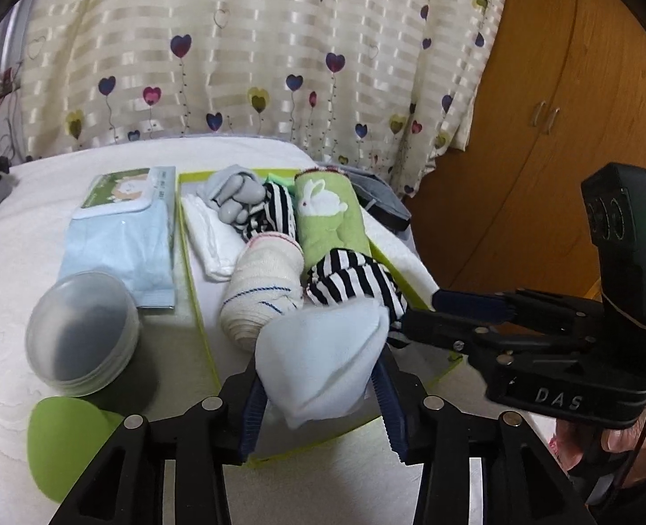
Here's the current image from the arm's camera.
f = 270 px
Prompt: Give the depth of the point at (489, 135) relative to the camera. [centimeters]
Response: 72.5

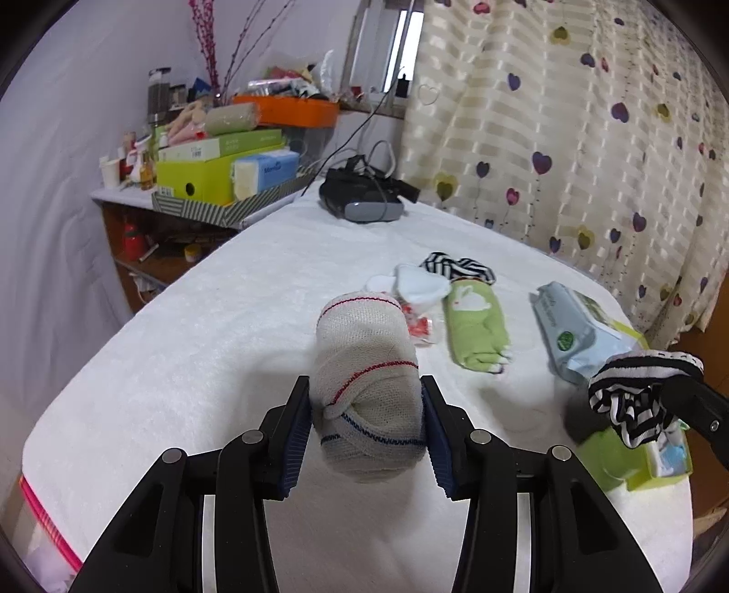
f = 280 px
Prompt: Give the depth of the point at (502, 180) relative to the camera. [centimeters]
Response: 62.3

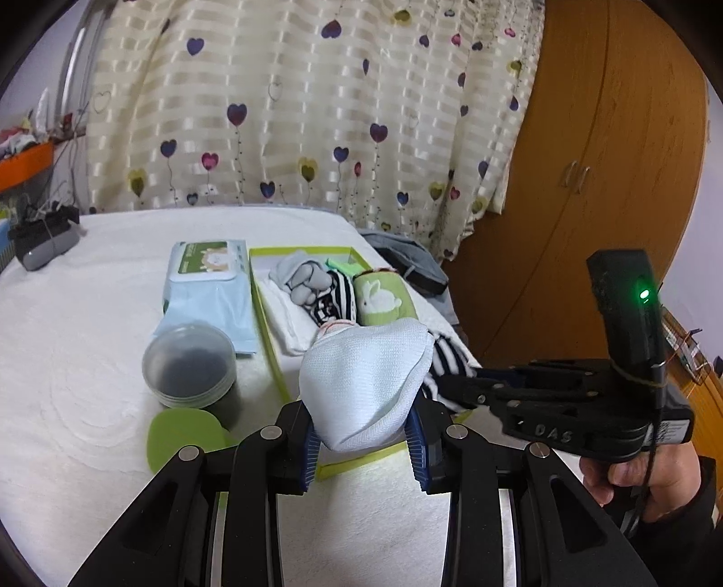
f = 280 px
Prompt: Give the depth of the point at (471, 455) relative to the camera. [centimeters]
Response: 6.5

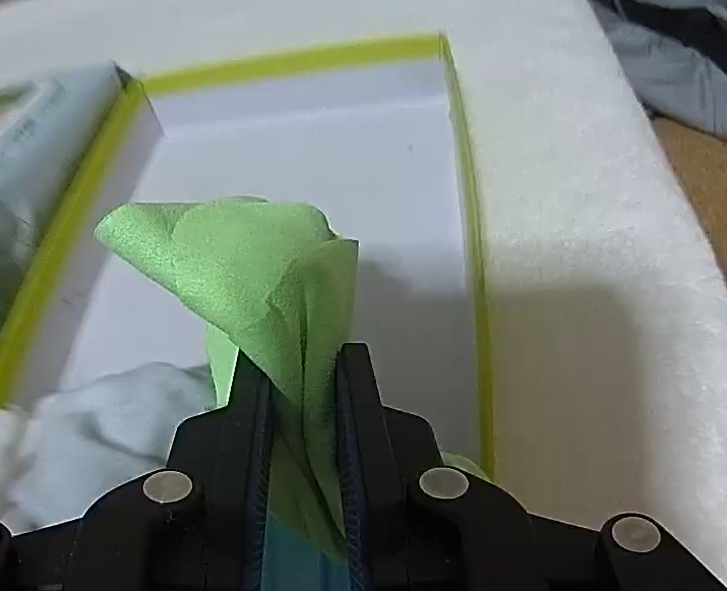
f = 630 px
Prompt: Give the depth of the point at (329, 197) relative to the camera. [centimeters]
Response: 25.0

